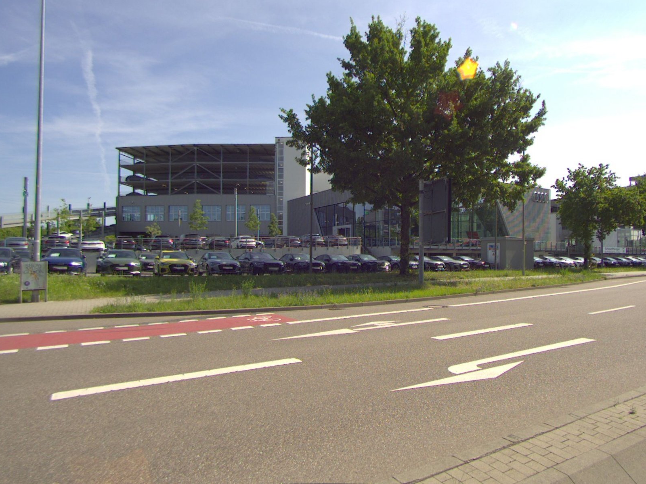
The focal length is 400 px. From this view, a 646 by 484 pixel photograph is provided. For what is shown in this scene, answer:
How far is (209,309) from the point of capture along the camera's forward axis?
1130 cm

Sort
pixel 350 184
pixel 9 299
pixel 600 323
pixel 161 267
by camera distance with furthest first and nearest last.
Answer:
pixel 350 184, pixel 161 267, pixel 9 299, pixel 600 323

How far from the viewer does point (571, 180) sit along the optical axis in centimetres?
3575

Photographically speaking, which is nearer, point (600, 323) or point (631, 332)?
point (631, 332)

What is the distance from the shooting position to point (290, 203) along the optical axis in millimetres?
76684

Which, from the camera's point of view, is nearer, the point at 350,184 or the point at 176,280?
the point at 176,280

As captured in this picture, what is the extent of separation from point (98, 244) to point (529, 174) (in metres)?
31.9

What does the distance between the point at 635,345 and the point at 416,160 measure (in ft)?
48.1

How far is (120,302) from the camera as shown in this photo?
1139 cm

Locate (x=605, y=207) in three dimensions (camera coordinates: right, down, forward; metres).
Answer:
(22.44, -2.68, 31.34)

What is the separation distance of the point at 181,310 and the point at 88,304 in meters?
2.98

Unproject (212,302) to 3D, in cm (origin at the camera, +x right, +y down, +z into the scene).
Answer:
(-328, 173, 1188)

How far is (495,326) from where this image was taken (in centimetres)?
799

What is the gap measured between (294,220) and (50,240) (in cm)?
4669

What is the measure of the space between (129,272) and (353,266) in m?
13.2

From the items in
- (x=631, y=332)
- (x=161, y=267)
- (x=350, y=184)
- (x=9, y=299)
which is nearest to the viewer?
(x=631, y=332)

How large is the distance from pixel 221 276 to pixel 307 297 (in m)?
7.94

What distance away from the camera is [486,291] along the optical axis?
53.6 feet

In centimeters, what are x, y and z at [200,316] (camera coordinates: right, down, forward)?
(-320, 186, 1039)

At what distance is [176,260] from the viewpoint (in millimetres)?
20548

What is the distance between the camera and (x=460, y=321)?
8894 millimetres

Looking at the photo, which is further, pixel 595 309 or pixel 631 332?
pixel 595 309

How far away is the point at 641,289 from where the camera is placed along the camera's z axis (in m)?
16.2
